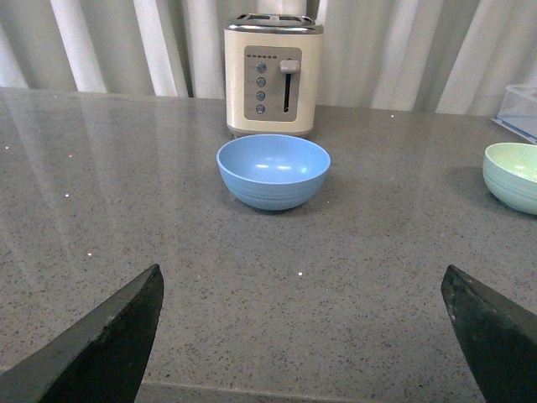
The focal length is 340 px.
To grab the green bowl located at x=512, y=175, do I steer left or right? right
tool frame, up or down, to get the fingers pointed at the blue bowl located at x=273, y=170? down
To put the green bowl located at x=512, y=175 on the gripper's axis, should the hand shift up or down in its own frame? down
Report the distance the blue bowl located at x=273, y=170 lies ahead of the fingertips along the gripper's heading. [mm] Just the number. 354
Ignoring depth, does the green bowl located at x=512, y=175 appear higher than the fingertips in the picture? yes
